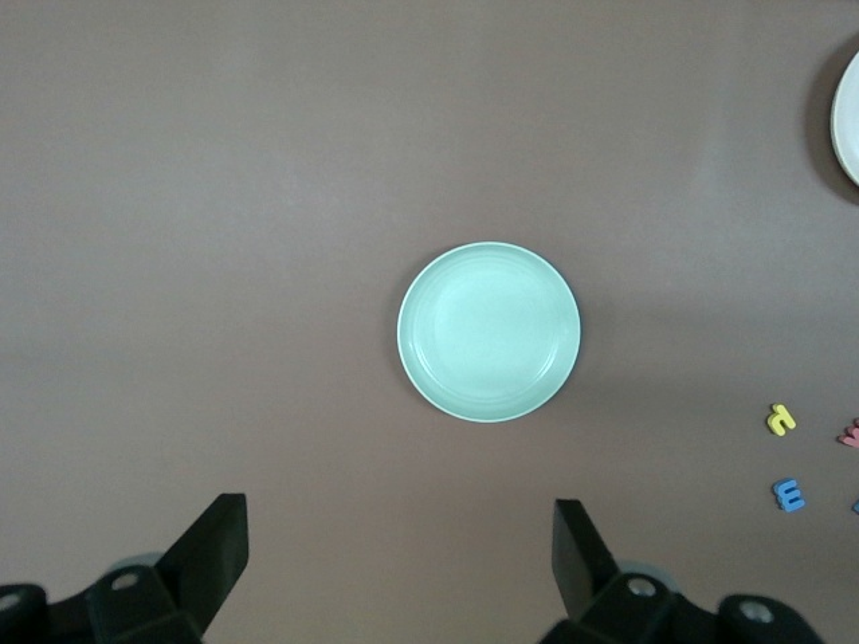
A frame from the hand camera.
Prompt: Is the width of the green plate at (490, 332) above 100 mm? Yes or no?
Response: Yes.

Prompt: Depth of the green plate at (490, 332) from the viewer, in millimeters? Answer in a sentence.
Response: The scene depth at the green plate at (490, 332) is 588 mm.

